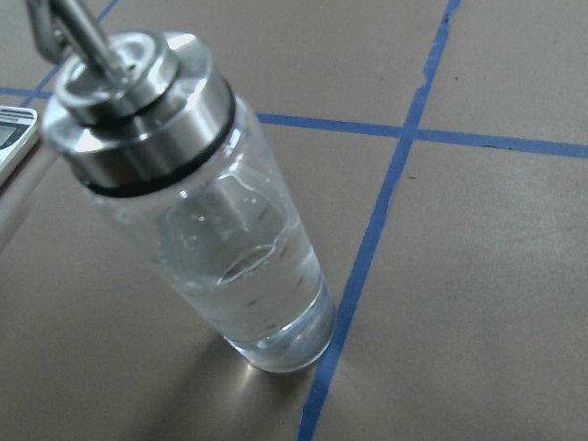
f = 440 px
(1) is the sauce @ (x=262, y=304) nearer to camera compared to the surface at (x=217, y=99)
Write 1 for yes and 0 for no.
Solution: 0
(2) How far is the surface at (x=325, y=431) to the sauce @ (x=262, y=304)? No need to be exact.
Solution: 83 millimeters
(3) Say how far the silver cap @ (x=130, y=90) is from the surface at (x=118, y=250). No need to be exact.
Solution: 228 millimeters
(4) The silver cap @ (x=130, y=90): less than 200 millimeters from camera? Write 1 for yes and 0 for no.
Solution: 1
